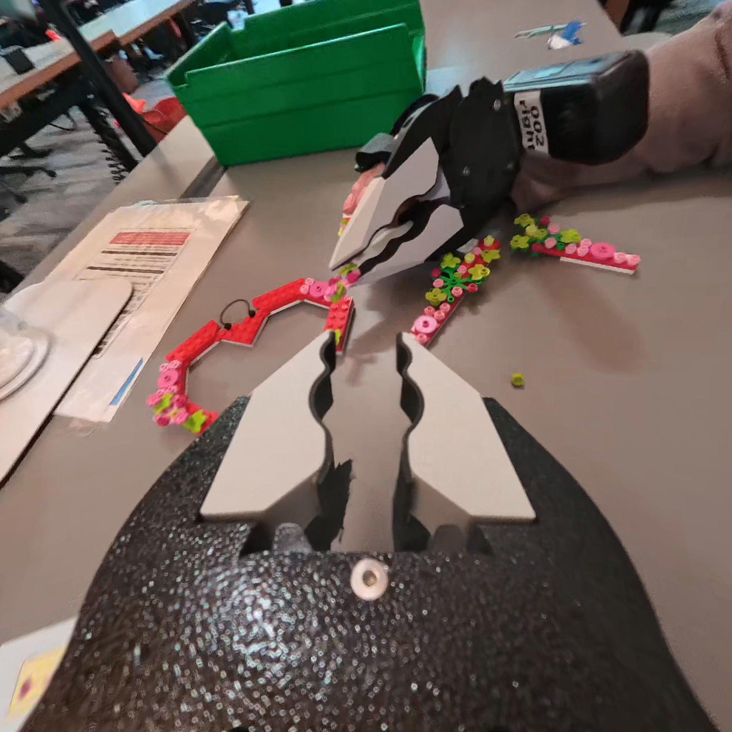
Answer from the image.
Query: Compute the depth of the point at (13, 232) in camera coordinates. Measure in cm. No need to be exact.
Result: Somewhere near 229 cm.
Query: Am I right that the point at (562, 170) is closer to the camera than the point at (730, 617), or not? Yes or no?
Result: no
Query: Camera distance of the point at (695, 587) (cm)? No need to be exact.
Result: The depth is 14 cm.
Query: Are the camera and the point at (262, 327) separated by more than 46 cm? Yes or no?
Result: no
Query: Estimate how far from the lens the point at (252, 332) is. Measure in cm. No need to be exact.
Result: Approximately 25 cm.
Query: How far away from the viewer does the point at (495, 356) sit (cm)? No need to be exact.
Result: The point at (495, 356) sits about 21 cm away.
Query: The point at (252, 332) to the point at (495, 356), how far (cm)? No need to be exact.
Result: Around 19 cm.
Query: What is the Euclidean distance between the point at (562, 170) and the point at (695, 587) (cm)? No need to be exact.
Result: Around 29 cm.
